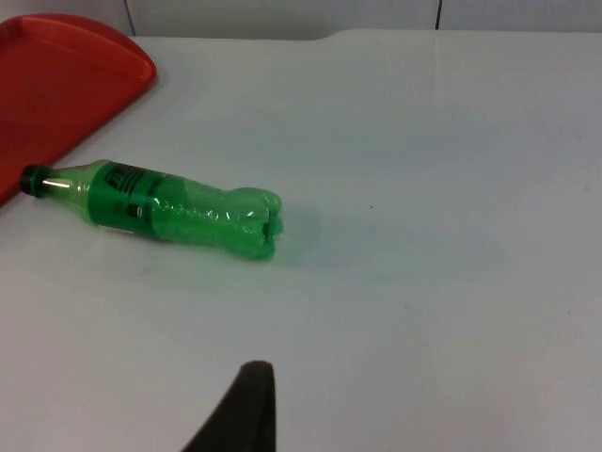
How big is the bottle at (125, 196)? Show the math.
True size ~ 23.8 cm
Endpoints: (22, 174), (281, 229)
Size in pixels = sqrt((281 - 22)**2 + (229 - 174)**2) = 265 px
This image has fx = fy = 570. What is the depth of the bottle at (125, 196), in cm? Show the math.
Depth = focal length * true size / size in pixels = 570 * 23.8 / 265 = 51.2 cm
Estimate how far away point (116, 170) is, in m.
0.484
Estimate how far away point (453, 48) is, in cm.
69.3
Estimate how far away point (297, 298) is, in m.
0.465
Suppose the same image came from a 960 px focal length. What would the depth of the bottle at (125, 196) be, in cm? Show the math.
Depth = focal length * true size / size in pixels = 960 * 23.8 / 265 = 86.2 cm
